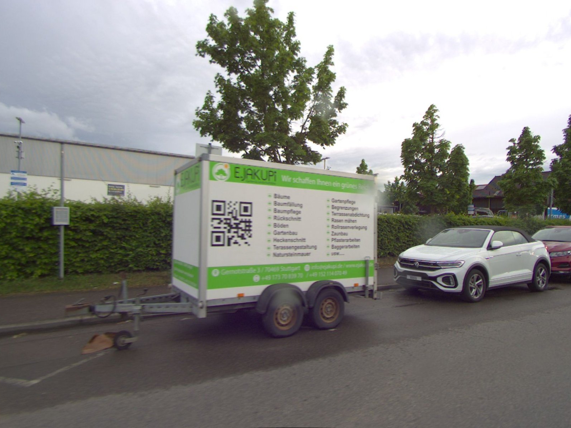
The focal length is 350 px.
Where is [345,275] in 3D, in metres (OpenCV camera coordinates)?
(0.95, 0.94, 5.55)

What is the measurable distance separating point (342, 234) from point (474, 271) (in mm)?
3467

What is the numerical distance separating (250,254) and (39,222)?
5432mm

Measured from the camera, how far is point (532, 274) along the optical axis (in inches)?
323

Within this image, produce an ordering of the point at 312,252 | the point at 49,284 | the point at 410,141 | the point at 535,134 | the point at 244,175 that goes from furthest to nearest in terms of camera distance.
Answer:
the point at 535,134 > the point at 410,141 > the point at 49,284 > the point at 312,252 > the point at 244,175

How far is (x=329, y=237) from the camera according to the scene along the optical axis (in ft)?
17.7

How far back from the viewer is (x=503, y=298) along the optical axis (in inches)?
289

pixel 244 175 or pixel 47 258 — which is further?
pixel 47 258

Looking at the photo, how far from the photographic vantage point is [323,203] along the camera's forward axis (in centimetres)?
538

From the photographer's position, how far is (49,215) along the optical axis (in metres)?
7.52

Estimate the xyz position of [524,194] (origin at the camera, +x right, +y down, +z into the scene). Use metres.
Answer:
(11.79, -0.91, 17.00)

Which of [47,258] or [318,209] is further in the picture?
[47,258]

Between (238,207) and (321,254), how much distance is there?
4.90 ft

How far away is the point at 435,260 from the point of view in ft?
23.2

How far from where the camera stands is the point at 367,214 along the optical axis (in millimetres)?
5771

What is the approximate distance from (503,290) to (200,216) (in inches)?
283

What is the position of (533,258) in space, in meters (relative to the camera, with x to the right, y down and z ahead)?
(6.01, 1.04, 8.34)

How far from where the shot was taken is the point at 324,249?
5.34m

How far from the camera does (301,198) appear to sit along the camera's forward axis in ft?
16.9

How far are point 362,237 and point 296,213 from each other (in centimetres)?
132

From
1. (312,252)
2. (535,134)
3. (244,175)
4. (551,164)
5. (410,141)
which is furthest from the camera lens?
(551,164)

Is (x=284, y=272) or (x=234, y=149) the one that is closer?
(x=284, y=272)

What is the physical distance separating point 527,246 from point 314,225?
6.12 meters
